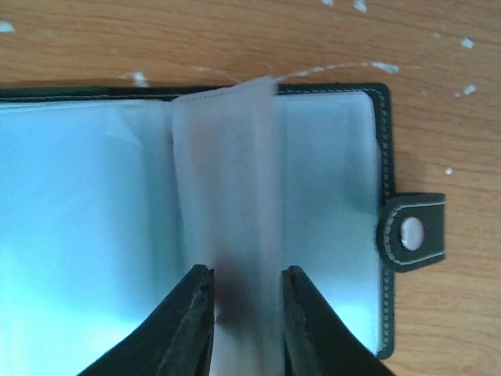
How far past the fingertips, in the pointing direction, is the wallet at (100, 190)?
I'd say 2.3 centimetres.
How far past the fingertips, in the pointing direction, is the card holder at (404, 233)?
I'd say 1.0 centimetres.
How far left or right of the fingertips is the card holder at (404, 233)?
From here, 4.4 centimetres right.
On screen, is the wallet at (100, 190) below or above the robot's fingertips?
The wallet at (100, 190) appears above the robot's fingertips in the picture.
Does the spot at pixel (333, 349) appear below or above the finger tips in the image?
The spot at pixel (333, 349) appears below the finger tips in the image.
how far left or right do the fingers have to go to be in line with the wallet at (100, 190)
For the wallet at (100, 190): 4.8 centimetres left.
